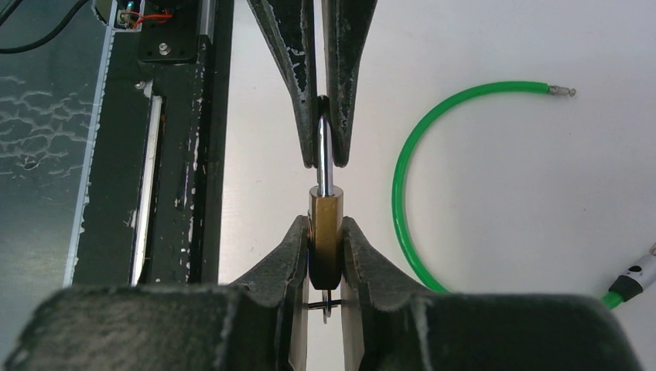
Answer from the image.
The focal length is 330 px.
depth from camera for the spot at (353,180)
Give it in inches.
About 14.8 in.
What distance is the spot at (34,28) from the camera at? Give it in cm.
About 42.0 cm.
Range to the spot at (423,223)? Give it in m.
About 0.364 m.
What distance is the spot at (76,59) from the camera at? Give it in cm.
About 40.8 cm.
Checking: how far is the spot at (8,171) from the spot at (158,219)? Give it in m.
About 0.182 m.
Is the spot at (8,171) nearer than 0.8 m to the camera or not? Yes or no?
Yes.
